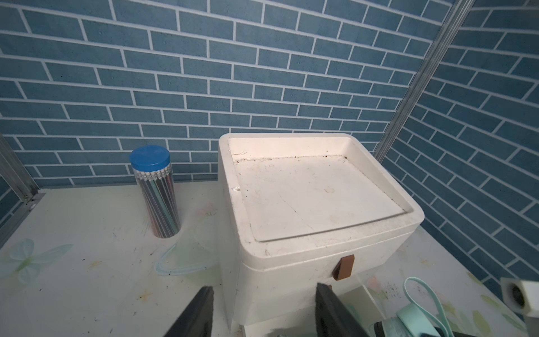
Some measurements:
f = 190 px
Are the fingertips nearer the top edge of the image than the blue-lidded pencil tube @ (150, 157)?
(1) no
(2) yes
(1)
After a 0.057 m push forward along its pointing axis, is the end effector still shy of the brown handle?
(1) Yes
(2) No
(1)
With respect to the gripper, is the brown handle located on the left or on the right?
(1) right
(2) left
(1)
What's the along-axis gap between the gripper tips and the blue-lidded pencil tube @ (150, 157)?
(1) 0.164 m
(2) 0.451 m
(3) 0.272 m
(3)
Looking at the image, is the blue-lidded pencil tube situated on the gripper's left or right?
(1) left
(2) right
(1)
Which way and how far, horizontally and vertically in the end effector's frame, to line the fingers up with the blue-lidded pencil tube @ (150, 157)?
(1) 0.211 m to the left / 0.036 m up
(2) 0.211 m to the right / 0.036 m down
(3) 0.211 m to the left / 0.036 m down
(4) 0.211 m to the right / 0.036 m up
(3)
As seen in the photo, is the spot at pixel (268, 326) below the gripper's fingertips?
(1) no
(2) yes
(2)
